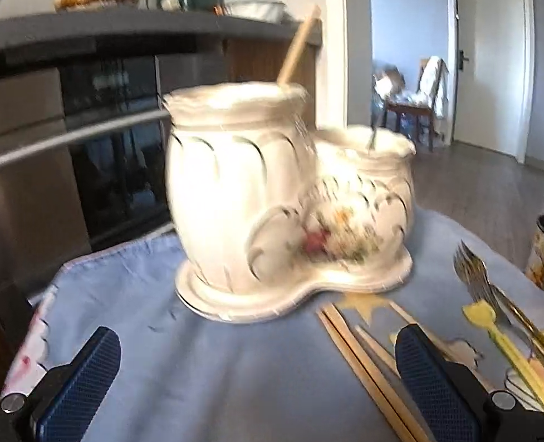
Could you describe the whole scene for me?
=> A cream-coloured double container stands on a blue surface, with something wooden sticking up out of it. Several thin sticks or handles and a fork lie on the surface to the right, and two dark gripper fingers show at the bottom corners. Behind are dark, shiny furnishings on the left and a doorway to another room with a chair in it.
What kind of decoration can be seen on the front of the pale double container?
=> It has a reddish floral-looking design along with raised, curved outlines.
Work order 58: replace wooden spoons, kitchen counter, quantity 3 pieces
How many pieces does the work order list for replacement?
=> 3 pieces
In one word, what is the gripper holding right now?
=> Nothing
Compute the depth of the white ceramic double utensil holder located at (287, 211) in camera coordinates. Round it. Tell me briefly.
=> Around 7 in.
